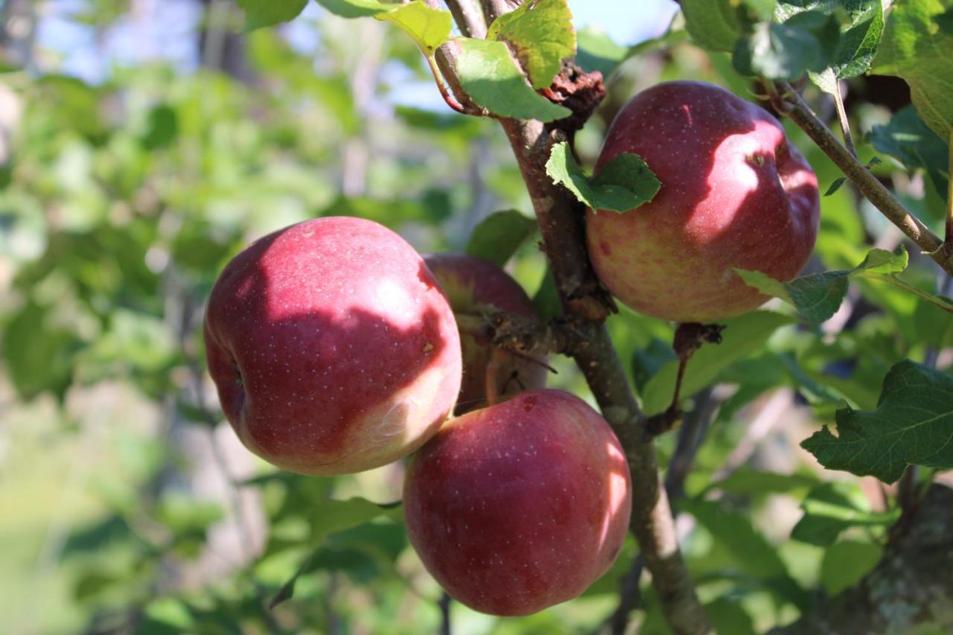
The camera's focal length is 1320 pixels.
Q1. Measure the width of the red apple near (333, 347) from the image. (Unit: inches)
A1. 3.1

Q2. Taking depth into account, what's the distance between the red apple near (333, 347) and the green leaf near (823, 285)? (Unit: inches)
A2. 5.6

